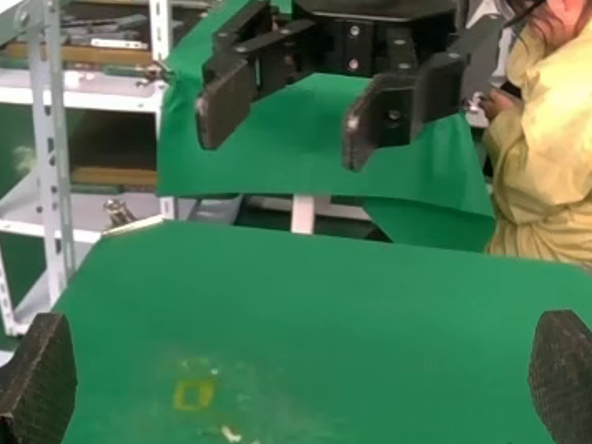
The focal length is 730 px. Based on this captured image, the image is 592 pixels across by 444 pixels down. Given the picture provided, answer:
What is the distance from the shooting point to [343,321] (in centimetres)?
63.2

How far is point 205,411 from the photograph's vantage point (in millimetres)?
523

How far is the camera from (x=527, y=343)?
0.629 m

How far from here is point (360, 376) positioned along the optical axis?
1.878ft

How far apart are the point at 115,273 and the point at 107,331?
3.36 inches

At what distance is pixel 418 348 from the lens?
0.609 meters

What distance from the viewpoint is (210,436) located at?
50.4 cm

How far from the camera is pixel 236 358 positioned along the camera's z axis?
0.577 metres

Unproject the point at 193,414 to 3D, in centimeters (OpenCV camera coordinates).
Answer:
(-7.6, 14.2, 51.9)

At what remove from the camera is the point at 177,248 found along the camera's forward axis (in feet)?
2.321

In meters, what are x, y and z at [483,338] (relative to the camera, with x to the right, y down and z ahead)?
(0.160, 0.101, 0.629)

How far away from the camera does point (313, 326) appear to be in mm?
622

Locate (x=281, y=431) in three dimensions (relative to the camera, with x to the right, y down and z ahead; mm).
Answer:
(-11, 152, 515)
